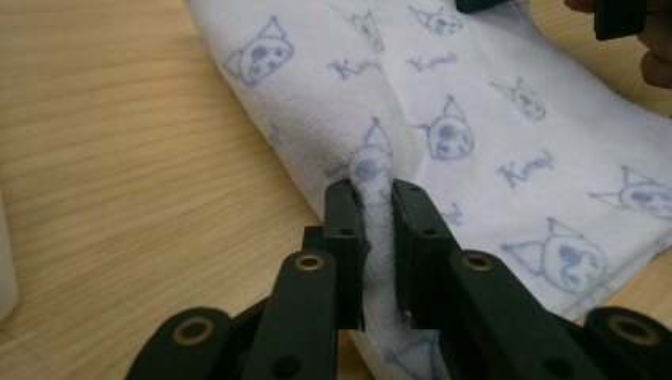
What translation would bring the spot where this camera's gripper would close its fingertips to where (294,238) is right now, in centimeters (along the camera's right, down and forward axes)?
(-2.4, 0.9, 0.7)

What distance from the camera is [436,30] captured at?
0.175 meters

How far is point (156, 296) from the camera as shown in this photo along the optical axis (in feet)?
0.334

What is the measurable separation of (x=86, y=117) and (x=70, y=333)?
8.3 centimetres

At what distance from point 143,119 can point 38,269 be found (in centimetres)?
6.5

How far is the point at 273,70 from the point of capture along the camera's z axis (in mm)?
112

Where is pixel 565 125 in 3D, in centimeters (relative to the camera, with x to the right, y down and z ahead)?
(11.5, -3.2, 17.1)

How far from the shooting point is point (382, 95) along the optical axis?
118mm

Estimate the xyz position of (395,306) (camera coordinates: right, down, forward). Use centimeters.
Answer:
(1.5, 3.0, 8.9)

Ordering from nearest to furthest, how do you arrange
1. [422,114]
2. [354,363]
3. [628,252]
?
1. [354,363]
2. [628,252]
3. [422,114]

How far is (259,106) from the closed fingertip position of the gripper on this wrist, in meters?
0.050

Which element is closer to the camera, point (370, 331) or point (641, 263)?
point (370, 331)

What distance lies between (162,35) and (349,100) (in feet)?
0.398

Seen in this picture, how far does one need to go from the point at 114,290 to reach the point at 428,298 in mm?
90

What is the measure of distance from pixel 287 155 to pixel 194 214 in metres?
0.039

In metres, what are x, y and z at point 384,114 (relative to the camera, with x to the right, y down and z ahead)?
(0.015, -0.024, 0.111)

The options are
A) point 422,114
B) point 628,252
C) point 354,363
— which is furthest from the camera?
point 422,114

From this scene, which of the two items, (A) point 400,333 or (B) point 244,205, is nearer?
(A) point 400,333

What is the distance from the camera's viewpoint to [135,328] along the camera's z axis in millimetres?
96

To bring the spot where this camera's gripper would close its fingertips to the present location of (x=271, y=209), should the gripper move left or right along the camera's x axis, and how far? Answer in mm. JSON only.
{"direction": "left", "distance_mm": 33}

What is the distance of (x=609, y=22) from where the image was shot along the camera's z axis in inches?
6.65

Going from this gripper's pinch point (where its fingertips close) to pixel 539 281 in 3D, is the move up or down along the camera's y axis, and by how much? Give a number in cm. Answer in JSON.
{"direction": "down", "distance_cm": 2.1}

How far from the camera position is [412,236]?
0.077 metres

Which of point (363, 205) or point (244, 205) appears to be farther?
point (244, 205)

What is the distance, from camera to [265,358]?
48mm

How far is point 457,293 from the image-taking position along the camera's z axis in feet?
0.217

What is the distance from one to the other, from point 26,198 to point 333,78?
108mm
